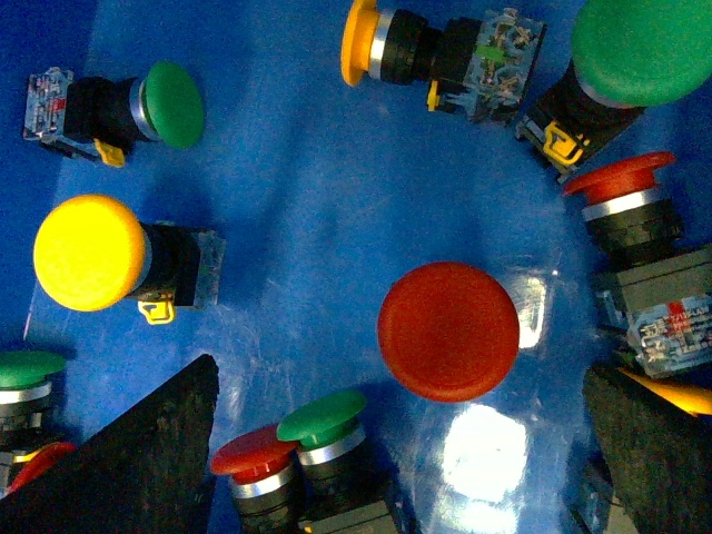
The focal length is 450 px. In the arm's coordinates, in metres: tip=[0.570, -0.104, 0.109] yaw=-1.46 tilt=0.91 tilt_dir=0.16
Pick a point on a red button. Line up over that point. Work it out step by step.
Red button: at (448, 330)
Spot straight below the gripper: (390, 380)
Error right in the picture: about 0.016 m
Error up in the picture: about 0.012 m
Picture right, in the arm's axes = (cos(yaw), sin(yaw)) = (cos(-1.46), sin(-1.46)) = (0.111, -0.994)
Picture up, in the arm's axes = (-sin(yaw), cos(yaw)) = (0.994, 0.111)
Move = error right * picture right + error up * picture up = 0.016 * (0.111, -0.994) + 0.012 * (0.994, 0.111) = (0.014, -0.015) m
Goal = tip + move = (0.570, -0.104) + (0.014, -0.015) = (0.584, -0.119) m
Length of the move = sqrt(0.014^2 + (-0.015)^2) = 0.021 m
Lined up before the move (within 0.02 m)? 0.021 >= 0.02, so no
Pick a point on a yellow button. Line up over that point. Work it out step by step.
Yellow button: at (87, 251)
Spot straight below the gripper: (390, 380)
Error right in the picture: about -0.097 m
Error up in the picture: about 0.040 m
Picture right, in the arm's axes = (cos(yaw), sin(yaw)) = (cos(-1.46), sin(-1.46)) = (0.111, -0.994)
Picture up, in the arm's axes = (-sin(yaw), cos(yaw)) = (0.994, 0.111)
Move = error right * picture right + error up * picture up = -0.097 * (0.111, -0.994) + 0.040 * (0.994, 0.111) = (0.029, 0.101) m
Goal = tip + move = (0.570, -0.104) + (0.029, 0.101) = (0.599, -0.003) m
Length of the move = sqrt(0.029^2 + 0.101^2) = 0.105 m
Lined up before the move (within 0.02 m)? 0.105 >= 0.02, so no
